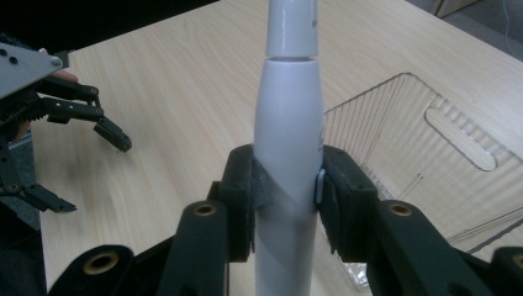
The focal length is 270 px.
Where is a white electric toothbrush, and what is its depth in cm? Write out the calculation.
Position in the image: (289, 107)
Endpoints: (254, 148), (321, 148)
Size in the image = 321 - 254 = 67 px
True size: about 2.2 cm
Depth = focal length * true size / size in the image = 270 * 2.2 / 67 = 8.9 cm
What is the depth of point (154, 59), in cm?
40.3
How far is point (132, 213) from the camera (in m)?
0.266
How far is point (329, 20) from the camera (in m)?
0.435
